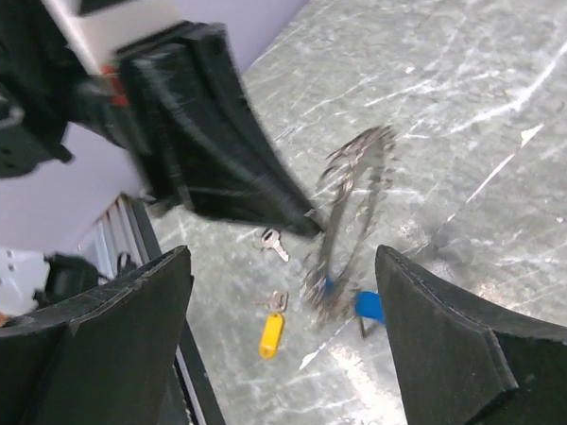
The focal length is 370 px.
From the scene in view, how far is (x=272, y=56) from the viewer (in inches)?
26.32

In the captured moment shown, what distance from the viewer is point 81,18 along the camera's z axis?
16.4 centimetres

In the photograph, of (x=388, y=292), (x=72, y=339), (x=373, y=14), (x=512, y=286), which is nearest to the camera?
(x=72, y=339)

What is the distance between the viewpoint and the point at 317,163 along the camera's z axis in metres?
0.48

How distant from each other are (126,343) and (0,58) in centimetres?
21.3

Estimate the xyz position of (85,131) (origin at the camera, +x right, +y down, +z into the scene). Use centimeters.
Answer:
(-35.1, -14.4, 66.4)

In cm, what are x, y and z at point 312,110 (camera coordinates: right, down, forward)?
(4.2, -14.8, 53.5)

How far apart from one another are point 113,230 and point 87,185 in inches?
4.04

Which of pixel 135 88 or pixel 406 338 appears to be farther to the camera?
pixel 135 88

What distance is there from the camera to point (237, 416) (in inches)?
15.19

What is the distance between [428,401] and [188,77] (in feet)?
0.55

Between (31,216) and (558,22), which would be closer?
(558,22)

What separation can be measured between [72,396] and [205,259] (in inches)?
18.18

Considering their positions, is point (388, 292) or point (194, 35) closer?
point (388, 292)

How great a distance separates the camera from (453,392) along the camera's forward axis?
0.07 m

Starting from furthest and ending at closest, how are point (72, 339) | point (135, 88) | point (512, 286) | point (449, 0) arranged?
point (449, 0) → point (512, 286) → point (135, 88) → point (72, 339)

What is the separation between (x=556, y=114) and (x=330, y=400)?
33.4 centimetres

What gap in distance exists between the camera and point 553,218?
29.4 cm

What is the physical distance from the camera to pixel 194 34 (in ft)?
0.61

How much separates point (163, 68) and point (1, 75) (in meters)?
0.12

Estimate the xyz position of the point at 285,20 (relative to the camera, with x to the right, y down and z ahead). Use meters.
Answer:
(0.005, -0.379, 0.723)

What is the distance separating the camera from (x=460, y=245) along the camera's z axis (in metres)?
0.33

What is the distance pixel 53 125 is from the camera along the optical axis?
25.3 centimetres
